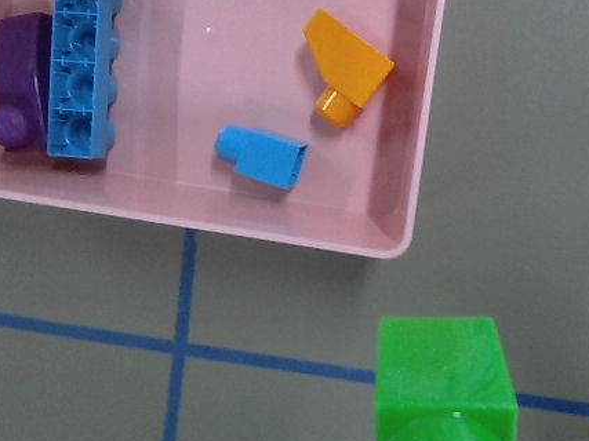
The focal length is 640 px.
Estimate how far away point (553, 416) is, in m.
0.453
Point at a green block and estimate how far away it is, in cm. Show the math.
Pixel: (446, 394)
Endpoints: (377, 399), (515, 399)
Size in the image = 515 - 377 = 138 px
True size ≈ 3.0 cm
Distance from the camera = focal length * true size / size in the image = 640 * 3.0 / 138 = 13.9 cm
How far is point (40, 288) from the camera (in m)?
0.470
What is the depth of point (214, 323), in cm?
46.4
